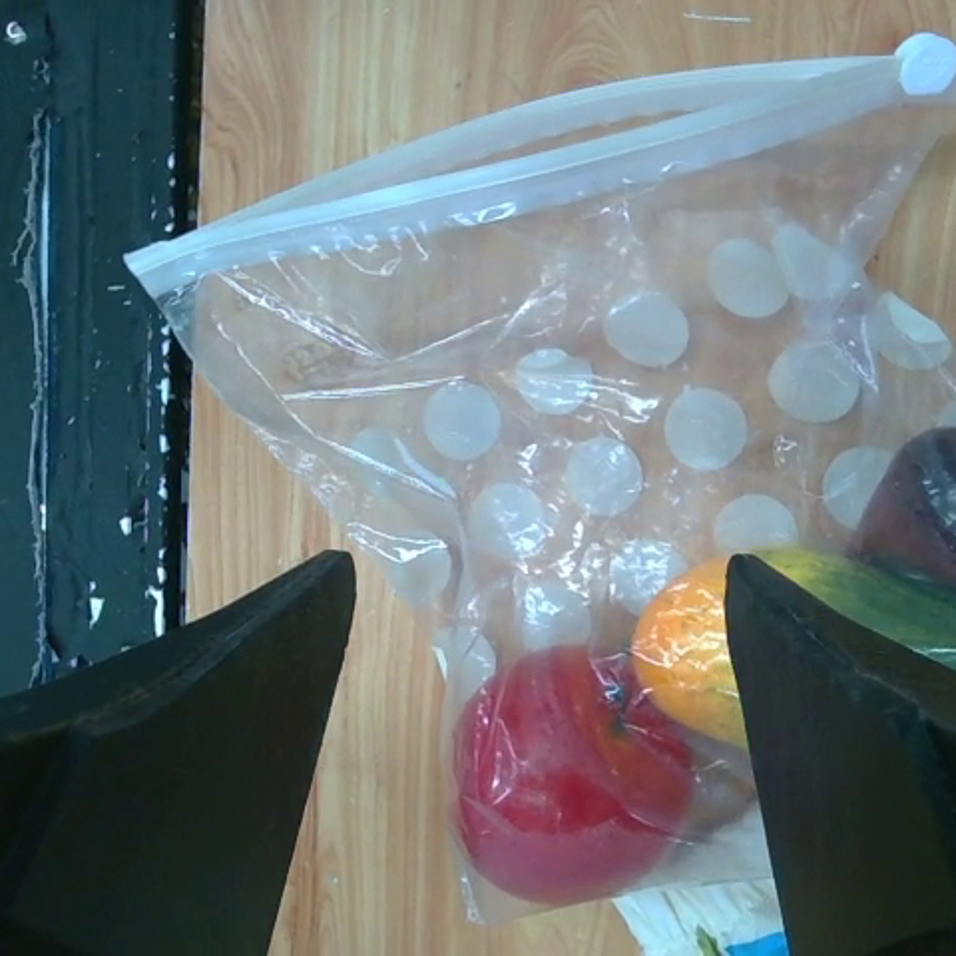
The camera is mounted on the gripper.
**Would pushing the dark purple fruit @ (955, 518) away from the red fruit @ (572, 771) send it rightward in this image?**
Yes

**Suppose the red fruit @ (572, 771) and the dark purple fruit @ (955, 518) trade spots. Would the red fruit @ (572, 771) then be the one farther left in the image?**
No

